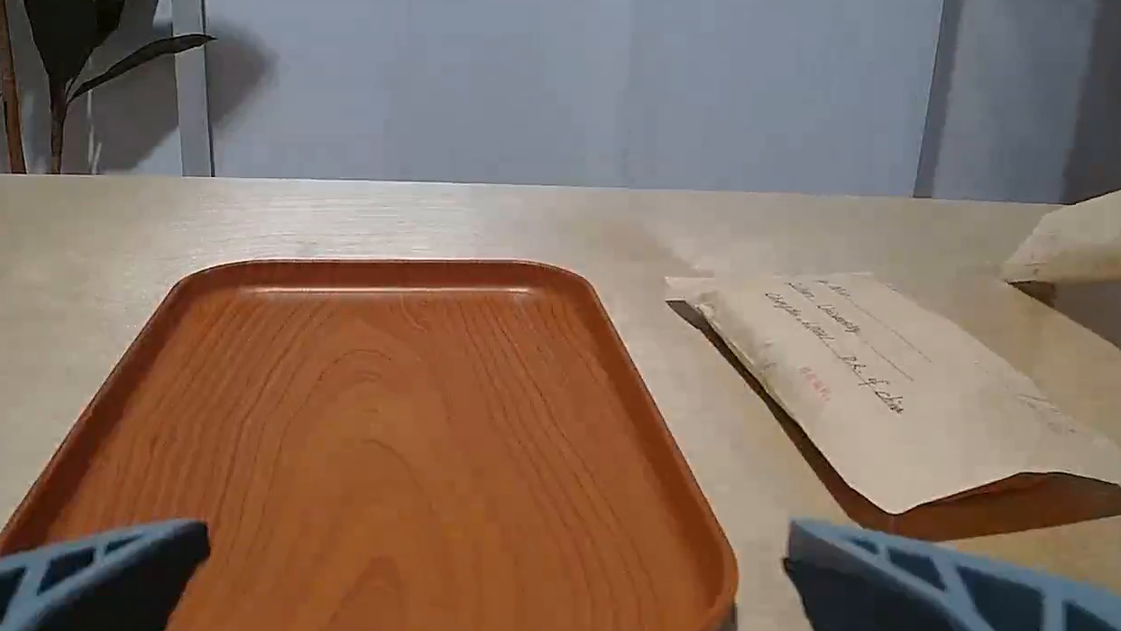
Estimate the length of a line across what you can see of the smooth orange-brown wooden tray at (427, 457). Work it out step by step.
True span ~ 17.2 cm
Opposite edges: (40, 478), (689, 473)
Span in the image = sqrt((689 - 40)**2 + (478 - 473)**2) = 649 px
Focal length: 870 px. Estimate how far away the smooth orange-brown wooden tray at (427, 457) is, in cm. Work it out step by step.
Depth = focal length * true span / span in the image = 870 * 17.2 / 649 = 23.1 cm
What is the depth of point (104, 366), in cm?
30.9
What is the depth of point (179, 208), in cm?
49.9
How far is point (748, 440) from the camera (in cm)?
27.5
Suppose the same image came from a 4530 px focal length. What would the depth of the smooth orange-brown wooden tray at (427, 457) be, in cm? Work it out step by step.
Depth = focal length * true span / span in the image = 4530 * 17.2 / 649 = 120.1 cm
